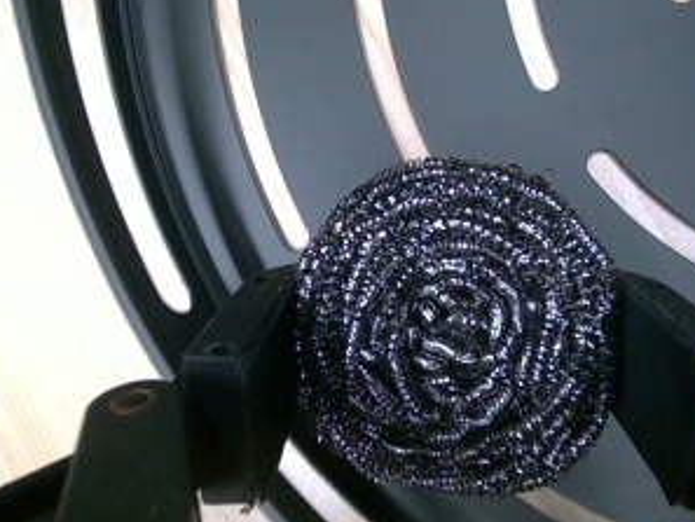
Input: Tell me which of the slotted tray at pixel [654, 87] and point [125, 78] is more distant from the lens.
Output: Looks like point [125, 78].
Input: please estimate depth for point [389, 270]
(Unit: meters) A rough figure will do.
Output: 0.07 m, roughly.
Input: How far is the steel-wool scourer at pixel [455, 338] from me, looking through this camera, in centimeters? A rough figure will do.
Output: I'd say 7 cm.
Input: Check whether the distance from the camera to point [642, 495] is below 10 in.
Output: yes
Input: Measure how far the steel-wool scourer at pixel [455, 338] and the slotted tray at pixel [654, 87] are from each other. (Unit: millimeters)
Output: About 104 mm.
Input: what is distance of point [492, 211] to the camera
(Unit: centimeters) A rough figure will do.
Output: Roughly 7 cm.
